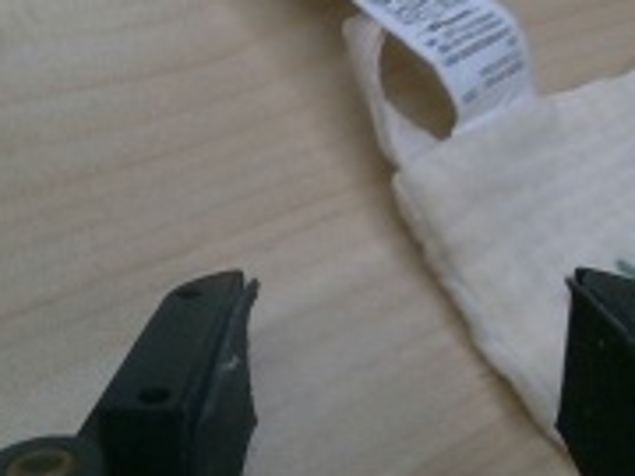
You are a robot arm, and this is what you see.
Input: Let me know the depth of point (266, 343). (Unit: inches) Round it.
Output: ~5 inches.
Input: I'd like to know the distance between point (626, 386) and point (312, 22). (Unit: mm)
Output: ~108 millimetres.
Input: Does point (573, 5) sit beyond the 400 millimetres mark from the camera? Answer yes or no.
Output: No.
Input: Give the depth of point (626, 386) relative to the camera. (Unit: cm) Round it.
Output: ~8 centimetres.
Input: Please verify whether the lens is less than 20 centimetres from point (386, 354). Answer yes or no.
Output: Yes.
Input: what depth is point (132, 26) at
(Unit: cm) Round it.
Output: ~15 centimetres.
